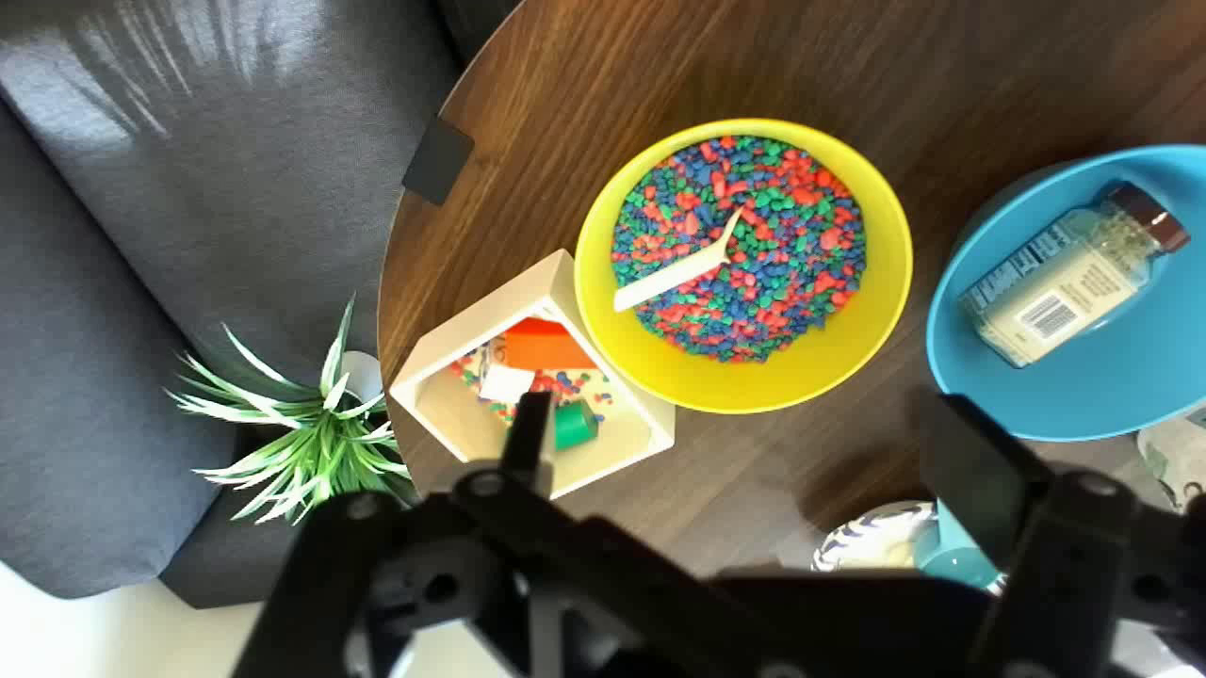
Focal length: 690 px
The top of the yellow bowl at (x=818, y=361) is 6.3 cm above the table.
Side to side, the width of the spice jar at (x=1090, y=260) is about 5.6 cm.
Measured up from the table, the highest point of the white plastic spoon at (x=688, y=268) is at 13.7 cm.
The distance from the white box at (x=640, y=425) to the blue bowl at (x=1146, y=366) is 30.4 cm.
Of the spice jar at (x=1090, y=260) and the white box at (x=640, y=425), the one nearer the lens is the spice jar.
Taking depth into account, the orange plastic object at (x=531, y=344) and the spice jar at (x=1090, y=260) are 31.2 cm apart.
